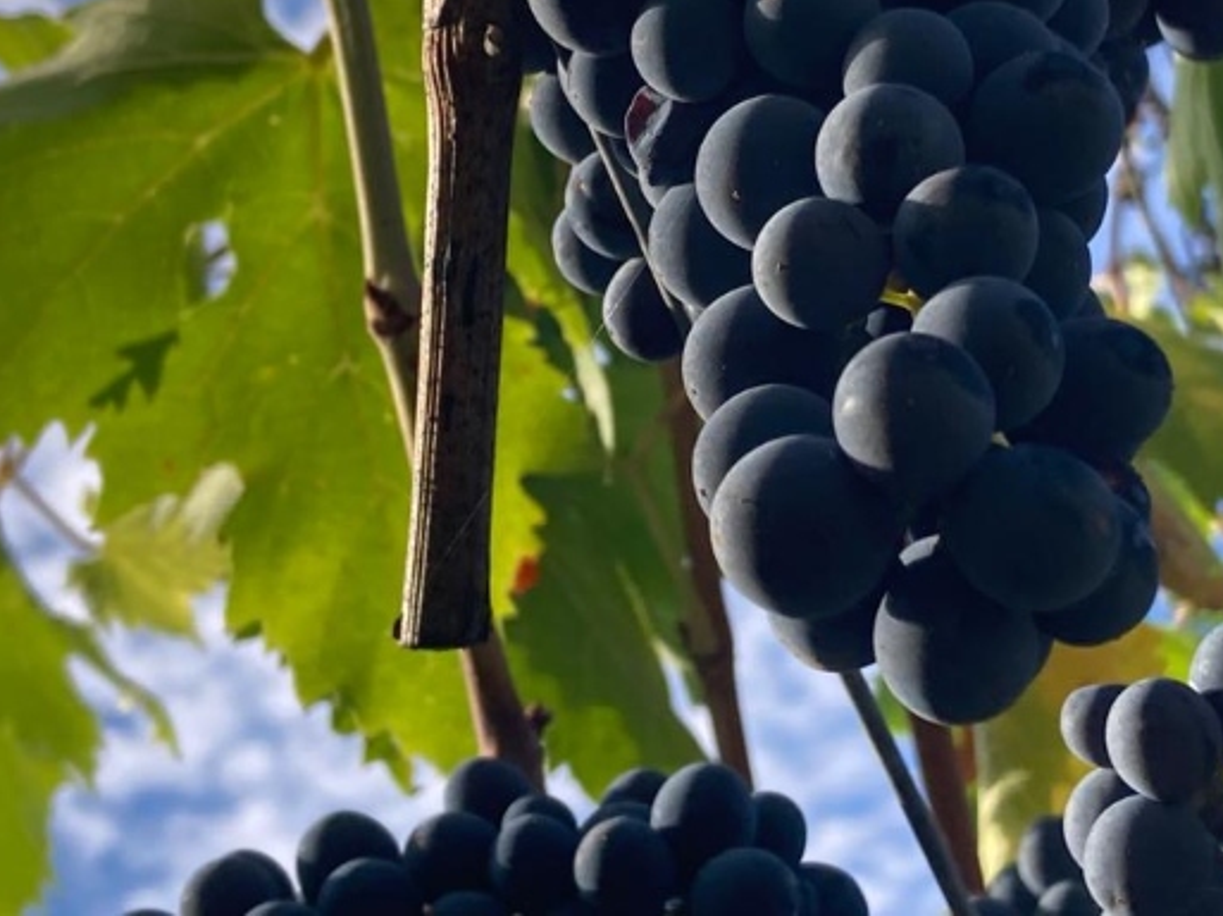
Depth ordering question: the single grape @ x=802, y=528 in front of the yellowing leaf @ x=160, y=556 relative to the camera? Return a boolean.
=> true
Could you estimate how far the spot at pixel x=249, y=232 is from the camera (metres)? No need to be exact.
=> ~0.51 m
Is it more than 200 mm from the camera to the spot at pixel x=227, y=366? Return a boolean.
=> true
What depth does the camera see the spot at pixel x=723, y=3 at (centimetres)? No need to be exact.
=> ~33 cm
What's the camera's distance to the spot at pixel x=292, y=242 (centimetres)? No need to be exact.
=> ~51 cm
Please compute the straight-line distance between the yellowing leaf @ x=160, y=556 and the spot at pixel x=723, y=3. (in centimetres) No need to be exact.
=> ~34 cm
